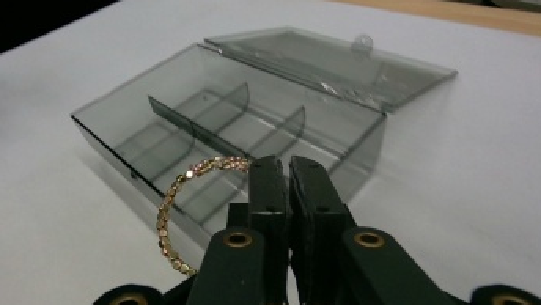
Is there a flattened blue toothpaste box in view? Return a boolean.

False

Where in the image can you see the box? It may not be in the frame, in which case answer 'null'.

column 236, row 121

